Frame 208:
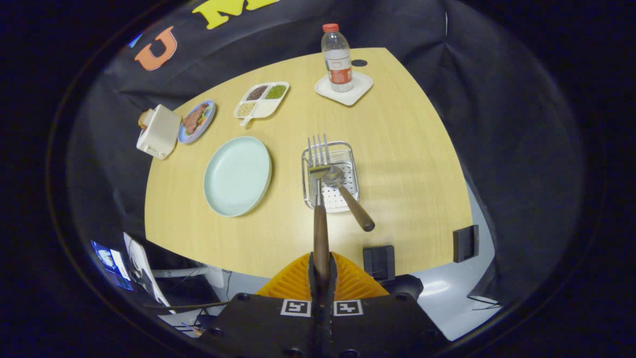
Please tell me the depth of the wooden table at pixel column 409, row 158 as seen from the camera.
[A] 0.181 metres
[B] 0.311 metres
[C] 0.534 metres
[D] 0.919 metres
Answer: B
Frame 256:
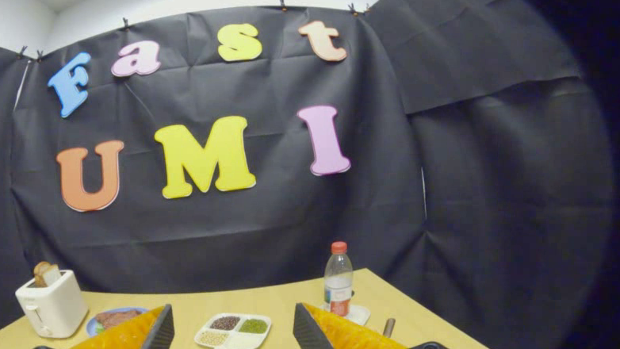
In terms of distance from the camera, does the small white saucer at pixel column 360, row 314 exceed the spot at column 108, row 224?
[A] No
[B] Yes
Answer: A
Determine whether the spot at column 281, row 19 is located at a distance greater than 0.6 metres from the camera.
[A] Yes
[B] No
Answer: A
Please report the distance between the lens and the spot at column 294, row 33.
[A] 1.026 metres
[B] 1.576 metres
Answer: A
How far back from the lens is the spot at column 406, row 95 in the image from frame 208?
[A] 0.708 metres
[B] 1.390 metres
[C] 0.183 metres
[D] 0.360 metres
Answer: D
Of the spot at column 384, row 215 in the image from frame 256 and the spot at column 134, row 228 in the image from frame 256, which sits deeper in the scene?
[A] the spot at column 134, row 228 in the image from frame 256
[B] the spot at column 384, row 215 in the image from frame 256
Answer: B
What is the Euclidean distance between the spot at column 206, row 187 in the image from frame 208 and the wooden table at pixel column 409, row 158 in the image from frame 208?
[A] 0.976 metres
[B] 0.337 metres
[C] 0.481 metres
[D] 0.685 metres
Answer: C
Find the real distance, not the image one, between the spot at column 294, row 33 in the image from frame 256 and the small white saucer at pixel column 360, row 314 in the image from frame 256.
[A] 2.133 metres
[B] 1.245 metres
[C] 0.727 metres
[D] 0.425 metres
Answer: B
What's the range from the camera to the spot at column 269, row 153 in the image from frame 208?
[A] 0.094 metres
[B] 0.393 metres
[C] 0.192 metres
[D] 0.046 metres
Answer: B
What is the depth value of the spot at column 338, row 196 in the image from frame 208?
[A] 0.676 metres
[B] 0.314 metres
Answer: B
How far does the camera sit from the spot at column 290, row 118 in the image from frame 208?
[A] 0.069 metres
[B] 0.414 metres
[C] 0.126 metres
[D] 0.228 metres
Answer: B
